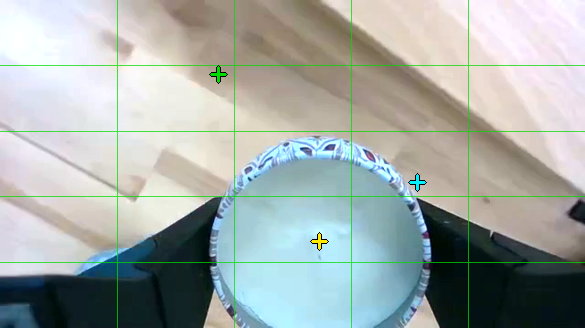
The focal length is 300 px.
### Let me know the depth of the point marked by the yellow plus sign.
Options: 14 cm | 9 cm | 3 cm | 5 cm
9 cm

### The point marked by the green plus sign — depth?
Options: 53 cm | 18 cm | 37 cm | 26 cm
18 cm

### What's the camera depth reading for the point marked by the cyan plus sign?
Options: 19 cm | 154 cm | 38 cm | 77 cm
19 cm

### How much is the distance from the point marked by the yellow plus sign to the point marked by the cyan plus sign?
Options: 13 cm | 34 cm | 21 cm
13 cm

